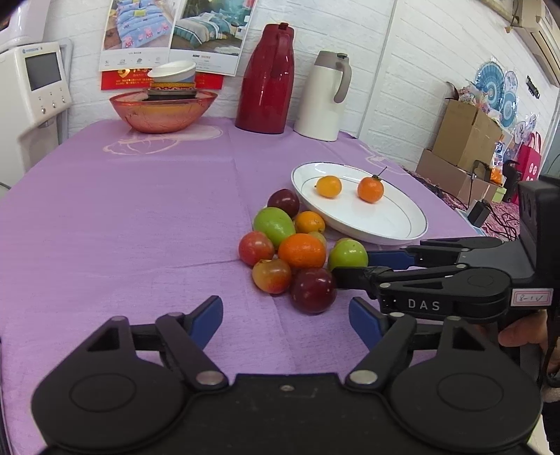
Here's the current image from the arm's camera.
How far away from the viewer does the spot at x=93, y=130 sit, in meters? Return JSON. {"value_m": 0.479}
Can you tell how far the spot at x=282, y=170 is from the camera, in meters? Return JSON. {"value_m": 0.428}
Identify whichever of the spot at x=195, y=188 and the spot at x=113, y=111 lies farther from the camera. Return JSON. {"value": "spot at x=113, y=111"}
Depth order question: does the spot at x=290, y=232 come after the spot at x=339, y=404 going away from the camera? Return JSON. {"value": true}
